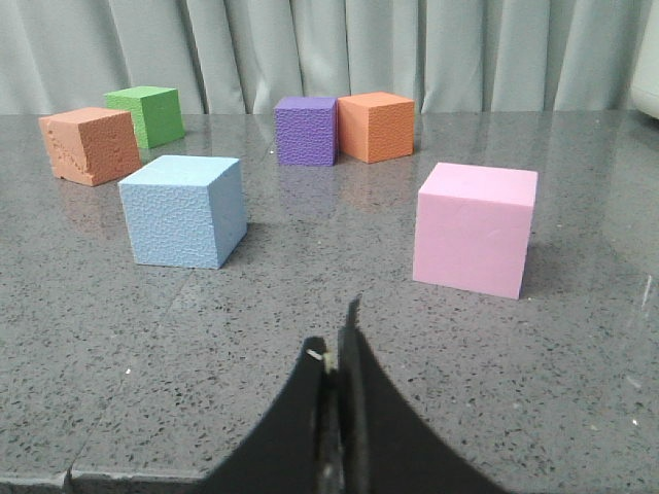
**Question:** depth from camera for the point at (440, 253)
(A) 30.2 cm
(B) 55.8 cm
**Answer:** (A)

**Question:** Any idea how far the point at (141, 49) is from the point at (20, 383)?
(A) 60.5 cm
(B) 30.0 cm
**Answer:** (A)

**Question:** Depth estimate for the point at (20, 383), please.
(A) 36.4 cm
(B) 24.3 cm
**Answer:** (B)

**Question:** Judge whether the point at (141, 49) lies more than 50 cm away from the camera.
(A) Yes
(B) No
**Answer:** (A)

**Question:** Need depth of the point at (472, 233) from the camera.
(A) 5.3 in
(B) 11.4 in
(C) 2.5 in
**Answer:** (B)

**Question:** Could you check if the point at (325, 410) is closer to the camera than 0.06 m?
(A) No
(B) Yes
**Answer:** (A)

